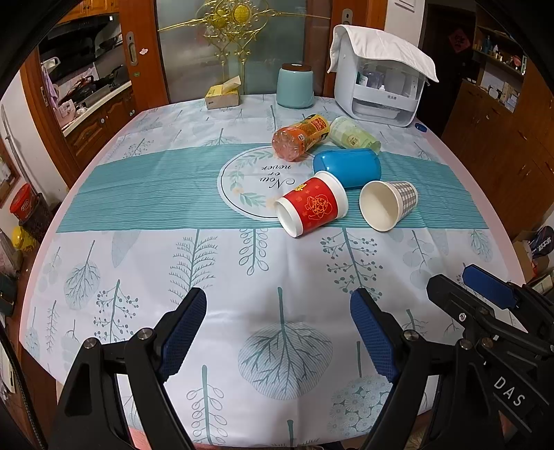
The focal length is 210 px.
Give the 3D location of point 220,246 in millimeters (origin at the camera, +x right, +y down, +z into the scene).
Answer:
(-73, 15, 274)

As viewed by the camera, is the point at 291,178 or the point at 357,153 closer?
the point at 357,153

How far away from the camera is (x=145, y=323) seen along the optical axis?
0.206 m

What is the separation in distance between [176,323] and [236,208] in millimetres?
245

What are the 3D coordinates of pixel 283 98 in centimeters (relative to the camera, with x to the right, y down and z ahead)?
(2.2, -40.2, 53.4)

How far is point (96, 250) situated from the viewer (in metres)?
0.259

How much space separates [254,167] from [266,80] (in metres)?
0.517

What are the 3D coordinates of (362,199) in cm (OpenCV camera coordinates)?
(13.1, -5.4, 30.1)

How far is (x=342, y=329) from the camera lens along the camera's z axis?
213 millimetres

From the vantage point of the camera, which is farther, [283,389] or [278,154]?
[278,154]

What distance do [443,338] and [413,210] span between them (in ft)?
0.739

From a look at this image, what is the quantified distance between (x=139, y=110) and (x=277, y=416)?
3.344 feet

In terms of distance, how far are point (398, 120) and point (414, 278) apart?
21.81 inches

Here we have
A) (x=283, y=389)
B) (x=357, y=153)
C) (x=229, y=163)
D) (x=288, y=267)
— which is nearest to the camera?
(x=283, y=389)

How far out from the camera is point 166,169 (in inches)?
14.67

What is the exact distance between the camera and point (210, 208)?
12.31 inches

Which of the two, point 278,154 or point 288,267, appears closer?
point 288,267

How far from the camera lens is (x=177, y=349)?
0.245ft

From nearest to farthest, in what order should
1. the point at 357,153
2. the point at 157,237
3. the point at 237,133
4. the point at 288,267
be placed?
the point at 288,267 → the point at 157,237 → the point at 357,153 → the point at 237,133

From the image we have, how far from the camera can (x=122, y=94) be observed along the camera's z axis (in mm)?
1136

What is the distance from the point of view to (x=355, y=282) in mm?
247

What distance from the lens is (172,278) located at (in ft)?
0.800

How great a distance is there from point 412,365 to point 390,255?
245mm
